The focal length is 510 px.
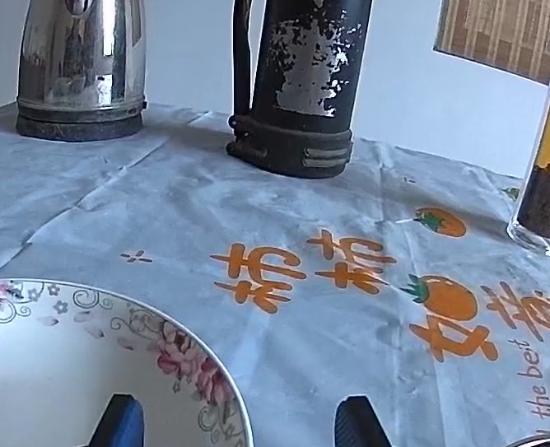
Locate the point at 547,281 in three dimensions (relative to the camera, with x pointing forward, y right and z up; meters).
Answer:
(0.394, 0.239, -0.045)

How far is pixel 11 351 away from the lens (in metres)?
0.199

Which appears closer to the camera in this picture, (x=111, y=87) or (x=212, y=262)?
(x=212, y=262)

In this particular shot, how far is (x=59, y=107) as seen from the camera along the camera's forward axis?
0.522 meters

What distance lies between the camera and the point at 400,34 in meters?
1.639

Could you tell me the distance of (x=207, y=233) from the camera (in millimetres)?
366

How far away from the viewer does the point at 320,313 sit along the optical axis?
29.5 cm

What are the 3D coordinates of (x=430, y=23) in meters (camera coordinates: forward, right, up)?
(1.605, 0.542, 0.700)

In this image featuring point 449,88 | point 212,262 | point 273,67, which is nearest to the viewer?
point 212,262

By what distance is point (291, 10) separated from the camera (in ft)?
1.509

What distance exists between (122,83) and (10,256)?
31.4 cm

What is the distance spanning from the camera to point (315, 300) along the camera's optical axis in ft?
1.008

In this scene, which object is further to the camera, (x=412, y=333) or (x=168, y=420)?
(x=412, y=333)

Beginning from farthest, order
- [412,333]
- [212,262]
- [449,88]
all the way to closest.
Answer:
[449,88] > [212,262] > [412,333]

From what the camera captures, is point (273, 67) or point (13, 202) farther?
point (273, 67)

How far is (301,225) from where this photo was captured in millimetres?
397

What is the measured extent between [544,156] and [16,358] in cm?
47.0

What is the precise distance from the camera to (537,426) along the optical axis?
0.229 m

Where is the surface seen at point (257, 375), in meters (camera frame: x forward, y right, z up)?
(0.236, -0.008, -0.073)

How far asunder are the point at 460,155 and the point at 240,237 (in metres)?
1.580

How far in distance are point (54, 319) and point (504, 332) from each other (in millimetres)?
273

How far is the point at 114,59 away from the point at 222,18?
1.300 meters

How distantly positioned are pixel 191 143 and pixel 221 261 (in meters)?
0.270
